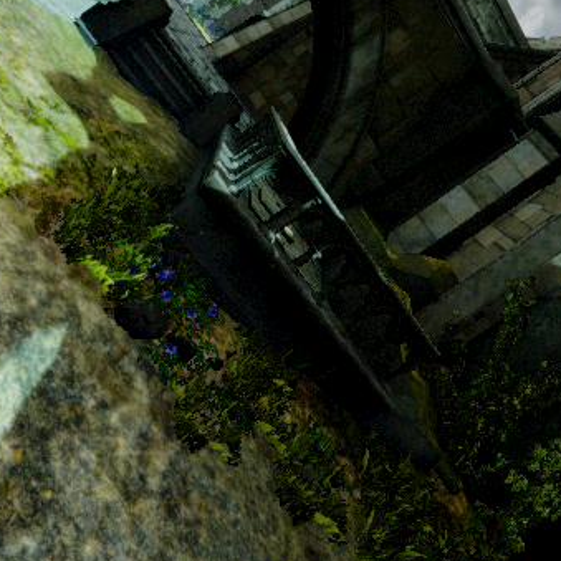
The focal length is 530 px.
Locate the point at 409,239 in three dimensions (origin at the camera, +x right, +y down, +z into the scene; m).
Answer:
(2.62, -0.88, 10.45)

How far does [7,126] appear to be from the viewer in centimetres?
510

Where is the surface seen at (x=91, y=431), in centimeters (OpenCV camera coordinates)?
(-128, 99, 413)

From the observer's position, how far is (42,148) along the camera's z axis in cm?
540

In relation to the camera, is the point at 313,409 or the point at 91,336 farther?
the point at 313,409

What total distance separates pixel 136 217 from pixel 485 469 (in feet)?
21.8

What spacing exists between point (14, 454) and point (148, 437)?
117 centimetres

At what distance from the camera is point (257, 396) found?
610 centimetres

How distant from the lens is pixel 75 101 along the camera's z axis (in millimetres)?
6577

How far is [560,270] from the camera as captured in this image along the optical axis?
8.79 metres

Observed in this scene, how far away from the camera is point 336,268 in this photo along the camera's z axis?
847cm

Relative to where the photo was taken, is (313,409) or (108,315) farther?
(313,409)

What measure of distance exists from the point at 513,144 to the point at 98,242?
8351mm

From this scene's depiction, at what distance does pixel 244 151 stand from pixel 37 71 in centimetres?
306

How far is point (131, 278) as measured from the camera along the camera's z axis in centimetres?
514

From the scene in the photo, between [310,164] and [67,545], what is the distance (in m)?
7.77

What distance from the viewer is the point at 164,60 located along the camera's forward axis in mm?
9700

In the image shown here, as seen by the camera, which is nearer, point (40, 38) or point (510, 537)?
point (40, 38)

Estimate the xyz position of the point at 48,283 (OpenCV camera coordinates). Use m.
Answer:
(-1.79, -0.03, 4.50)

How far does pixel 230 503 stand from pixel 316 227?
5424 mm

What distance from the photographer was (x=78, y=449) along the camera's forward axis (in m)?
3.96

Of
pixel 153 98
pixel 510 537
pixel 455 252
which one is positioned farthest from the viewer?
pixel 455 252

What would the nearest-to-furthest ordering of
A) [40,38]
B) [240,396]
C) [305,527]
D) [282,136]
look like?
[305,527] → [240,396] → [282,136] → [40,38]
